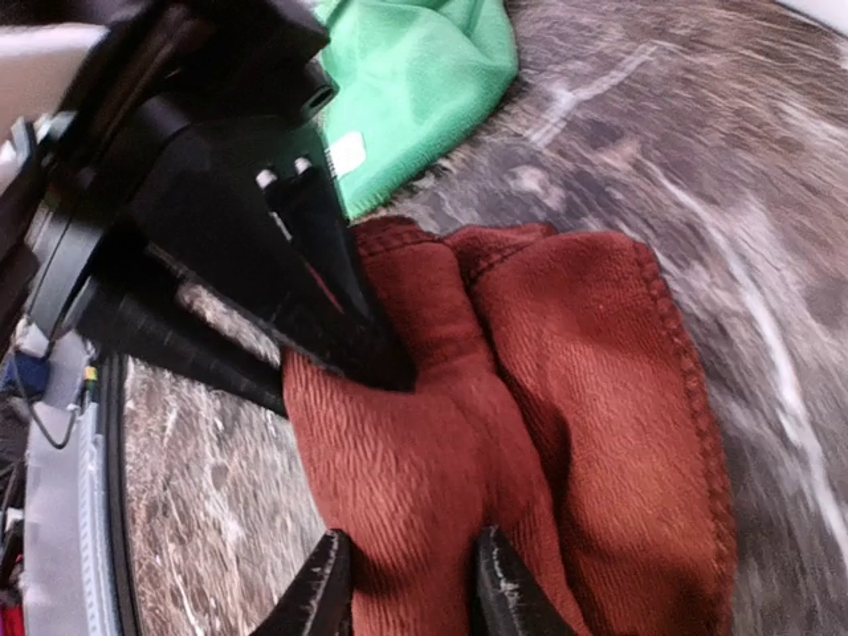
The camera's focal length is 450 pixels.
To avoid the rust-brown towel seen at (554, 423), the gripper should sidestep left.
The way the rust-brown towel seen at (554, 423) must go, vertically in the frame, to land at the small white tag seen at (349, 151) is up.
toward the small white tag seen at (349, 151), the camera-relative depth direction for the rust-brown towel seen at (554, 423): farther
